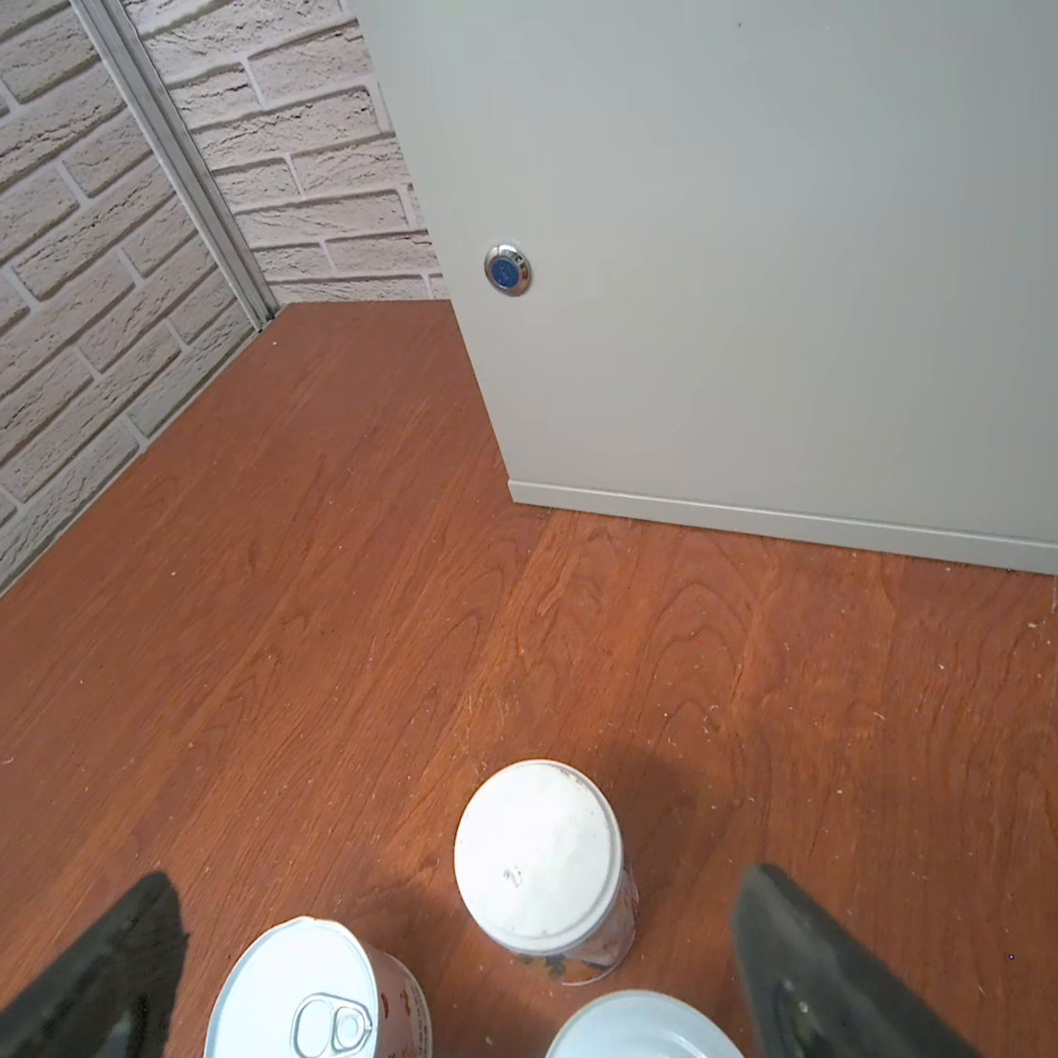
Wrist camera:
- Grasp planning: width of the lid at pixel (539, 843)? (Unit: mm) Number only.
= 65
- Please estimate how far the cream-lidded can at pixel (322, 1017) lies from the lid at pixel (539, 843). (Unit: mm) Number only.
= 105
